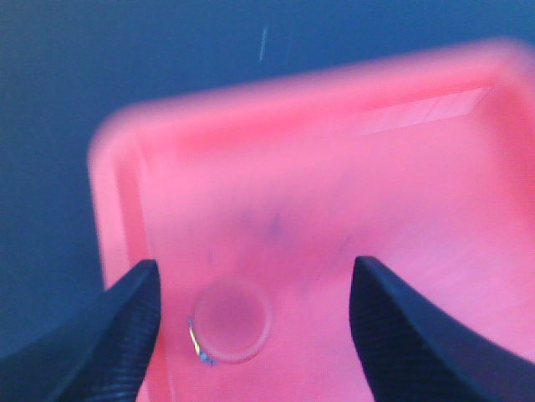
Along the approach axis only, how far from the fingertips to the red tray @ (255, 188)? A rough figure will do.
0.18 m
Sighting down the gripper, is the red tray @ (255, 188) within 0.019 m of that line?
no
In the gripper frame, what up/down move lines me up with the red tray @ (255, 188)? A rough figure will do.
down by 0.05 m
